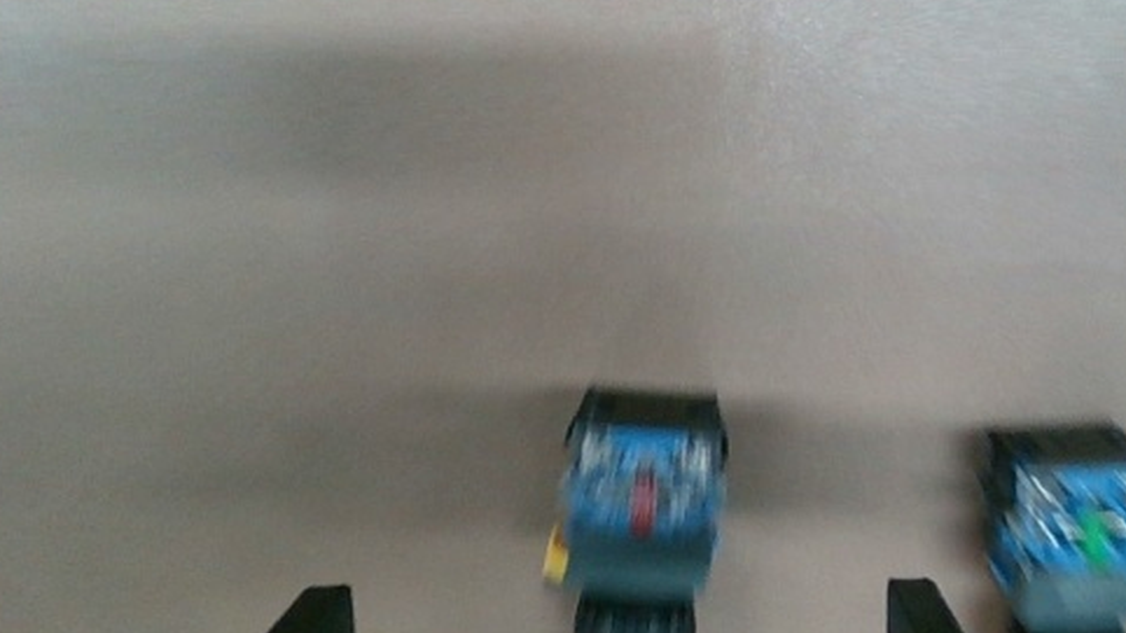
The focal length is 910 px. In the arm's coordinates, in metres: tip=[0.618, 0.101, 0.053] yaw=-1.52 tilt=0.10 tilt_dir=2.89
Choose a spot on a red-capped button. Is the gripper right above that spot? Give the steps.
Red-capped button: pixel (1073, 557)
Spot straight below the gripper: (632, 520)
Gap right in the picture ~ 0.094 m
Gap up in the picture ~ -0.010 m
Picture right, in the arm's axes = (cos(yaw), sin(yaw)) = (cos(-1.52), sin(-1.52)) = (0.051, -0.999)
Picture up, in the arm's axes = (-sin(yaw), cos(yaw)) = (0.999, 0.051)
Move = gap right * picture right + gap up * picture up = 0.094 * (0.051, -0.999) + (-0.010) * (0.999, 0.051) = (-0.005, -0.094) m
Target = tip + move = (0.618, 0.101) + (-0.005, -0.094) = (0.613, 0.007) m
Distance to move = sqrt((-0.005)**2 + (-0.094)**2) = 0.094 m
Lined up (within 0.02 m)? 0.094 >= 0.02, so no
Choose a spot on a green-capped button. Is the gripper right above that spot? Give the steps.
Green-capped button: pixel (645, 487)
Spot straight below the gripper: (632, 520)
Gap right in the picture ~ 0.003 m
Gap up in the picture ~ 0.007 m
Picture right, in the arm's axes = (cos(yaw), sin(yaw)) = (cos(-1.52), sin(-1.52)) = (0.051, -0.999)
Picture up, in the arm's axes = (-sin(yaw), cos(yaw)) = (0.999, 0.051)
Move = gap right * picture right + gap up * picture up = 0.003 * (0.051, -0.999) + 0.007 * (0.999, 0.051) = (0.007, -0.003) m
Target = tip + move = (0.618, 0.101) + (0.007, -0.003) = (0.625, 0.098) m
Distance to move = sqrt(0.007**2 + (-0.003)**2) = 0.008 m
Lined up (within 0.02 m)? 0.008 < 0.02, so yes
